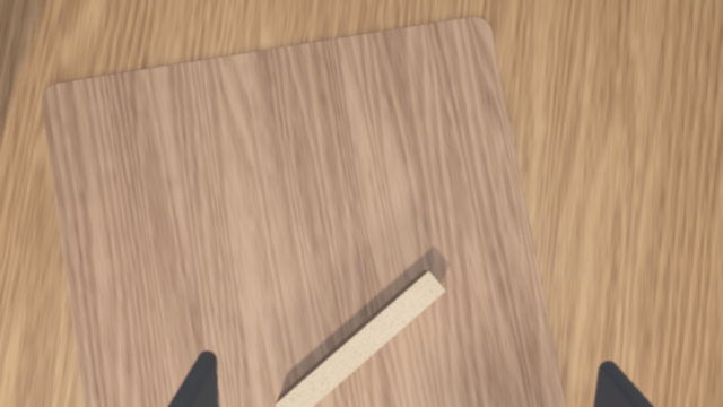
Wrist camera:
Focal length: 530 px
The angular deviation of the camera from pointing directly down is 4°.
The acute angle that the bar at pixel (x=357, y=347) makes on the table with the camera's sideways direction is 40°.
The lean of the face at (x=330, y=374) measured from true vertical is 90°.
